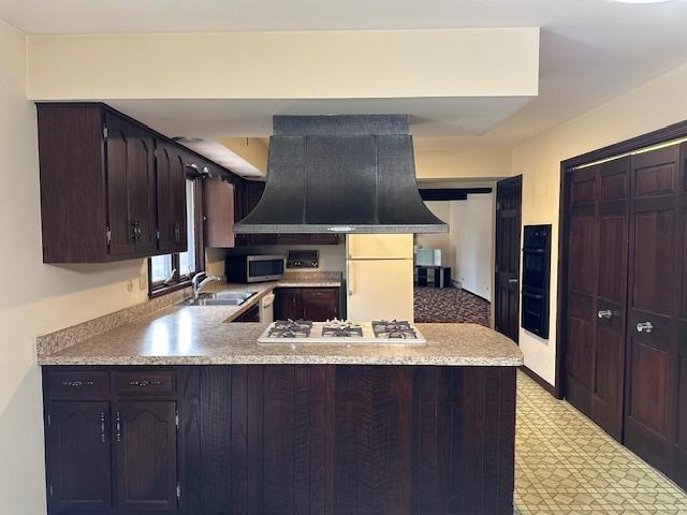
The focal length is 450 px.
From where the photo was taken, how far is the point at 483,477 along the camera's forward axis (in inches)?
87.7

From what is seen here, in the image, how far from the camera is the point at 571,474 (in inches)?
112

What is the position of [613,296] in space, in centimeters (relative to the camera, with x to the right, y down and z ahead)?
(199, 29, 330)

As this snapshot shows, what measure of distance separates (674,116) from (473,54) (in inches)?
57.7

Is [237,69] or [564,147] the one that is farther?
[564,147]

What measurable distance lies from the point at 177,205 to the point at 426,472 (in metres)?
2.33

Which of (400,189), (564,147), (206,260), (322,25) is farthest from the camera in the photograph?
(206,260)

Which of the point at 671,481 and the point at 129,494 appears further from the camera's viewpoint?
the point at 671,481

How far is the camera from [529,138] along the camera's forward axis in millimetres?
4562

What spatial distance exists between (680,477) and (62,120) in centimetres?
397

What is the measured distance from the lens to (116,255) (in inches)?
92.3

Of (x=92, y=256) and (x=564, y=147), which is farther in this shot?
(x=564, y=147)

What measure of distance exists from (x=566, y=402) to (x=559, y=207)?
174cm

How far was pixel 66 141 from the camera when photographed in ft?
7.35

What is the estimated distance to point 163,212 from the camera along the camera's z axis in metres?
2.94

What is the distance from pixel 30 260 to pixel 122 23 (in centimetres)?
120

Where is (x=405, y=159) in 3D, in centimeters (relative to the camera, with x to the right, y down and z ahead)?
(34, -54, 246)

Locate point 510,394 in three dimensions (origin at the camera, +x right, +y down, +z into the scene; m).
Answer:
(0.83, 0.68, 2.22)

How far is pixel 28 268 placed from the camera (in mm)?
2148

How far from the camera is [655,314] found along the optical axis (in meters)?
2.85

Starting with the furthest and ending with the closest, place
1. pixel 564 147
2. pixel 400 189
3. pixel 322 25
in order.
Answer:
pixel 564 147 > pixel 400 189 > pixel 322 25

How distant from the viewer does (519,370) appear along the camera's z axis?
195 inches

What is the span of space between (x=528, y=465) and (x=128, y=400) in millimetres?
2497
